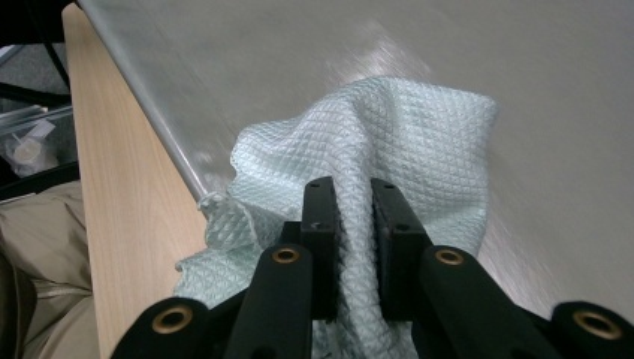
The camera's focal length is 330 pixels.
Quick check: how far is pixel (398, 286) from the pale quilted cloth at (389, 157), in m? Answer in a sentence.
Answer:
The direct distance between pixel (398, 286) and the pale quilted cloth at (389, 157) works out to 0.089 m.
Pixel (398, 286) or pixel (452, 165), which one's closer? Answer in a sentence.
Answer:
In the comparison between pixel (452, 165) and pixel (398, 286), the closer to the camera is pixel (398, 286).
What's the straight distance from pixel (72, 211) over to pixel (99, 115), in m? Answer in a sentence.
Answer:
Pixel (72, 211) and pixel (99, 115) sit about 0.127 m from each other.
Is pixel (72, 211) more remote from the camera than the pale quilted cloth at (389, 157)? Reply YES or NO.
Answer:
YES.
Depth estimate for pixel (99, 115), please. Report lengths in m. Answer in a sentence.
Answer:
The distance from the camera to pixel (99, 115) is 0.392 m.
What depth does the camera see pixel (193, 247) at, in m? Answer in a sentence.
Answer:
As far as I can tell, pixel (193, 247) is 0.314 m from the camera.
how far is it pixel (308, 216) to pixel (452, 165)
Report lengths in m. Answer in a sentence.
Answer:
Pixel (452, 165) lies at a distance from pixel (308, 216) of about 0.109 m.
